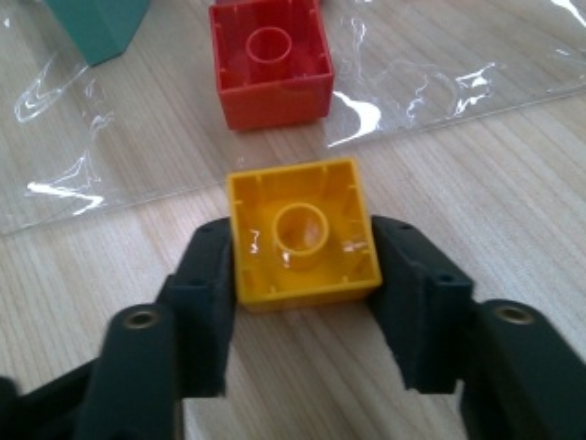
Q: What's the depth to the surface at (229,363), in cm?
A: 10.4 cm
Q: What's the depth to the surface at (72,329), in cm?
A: 10.7 cm
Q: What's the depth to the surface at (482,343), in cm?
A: 6.5 cm
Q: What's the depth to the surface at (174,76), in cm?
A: 13.4 cm
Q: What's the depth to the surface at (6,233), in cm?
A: 11.6 cm
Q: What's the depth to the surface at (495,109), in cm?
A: 12.9 cm
